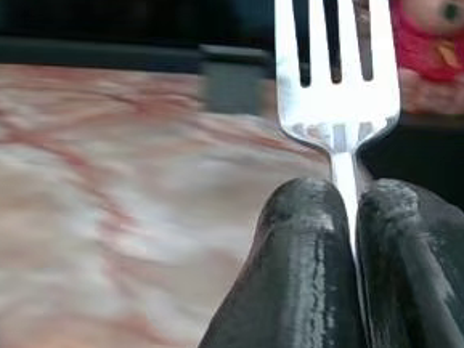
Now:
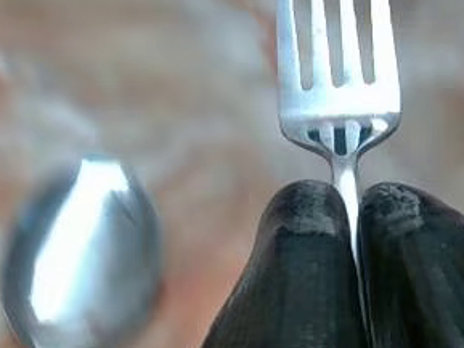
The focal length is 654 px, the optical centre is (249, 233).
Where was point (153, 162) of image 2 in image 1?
[2, 296]
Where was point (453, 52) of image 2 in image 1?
[239, 230]
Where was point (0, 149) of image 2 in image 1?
out of view
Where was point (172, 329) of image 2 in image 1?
out of view
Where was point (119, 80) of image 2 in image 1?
out of view
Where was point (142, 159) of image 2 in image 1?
out of view
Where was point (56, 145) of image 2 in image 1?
out of view
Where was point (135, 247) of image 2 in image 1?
out of view
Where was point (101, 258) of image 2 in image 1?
out of view
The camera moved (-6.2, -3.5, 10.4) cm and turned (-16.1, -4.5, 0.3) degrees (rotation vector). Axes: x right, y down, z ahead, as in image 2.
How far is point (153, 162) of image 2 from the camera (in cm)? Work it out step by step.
In image 1: (2, 296)
Lens distortion: small
Without the rotation = (2, 296) rotated by (16.1, 4.5, -0.3) degrees = (57, 112)
Parallax in x = 57 - 153 = -96 px
Pixels from centre = 57 - 249 = -192 px
Depth = (focal length · move right - pixels from centre · move ahead) / parallax = (654 · (-6.2) - (-192) · 10.4) / (-96) = (-4054.8 - (-1996.8)) / (-96) = -2058 / (-96) = 21.4 cm
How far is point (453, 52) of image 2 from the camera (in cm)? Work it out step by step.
In image 1: (239, 230)
Lens distortion: small
Without the rotation = (239, 230) rotated by (16.1, 4.5, -0.3) degrees = (291, 41)
Parallax in x = 291 - 453 = -162 px
Pixels from centre = 291 - 249 = 42 px
Depth = (focal length · move right - pixels from centre · move ahead) / parallax = (654 · (-6.2) - 42 · 10.4) / (-162) = (-4054.8 - 436.8) / (-162) = -4491.6 / (-162) = 27.7 cm
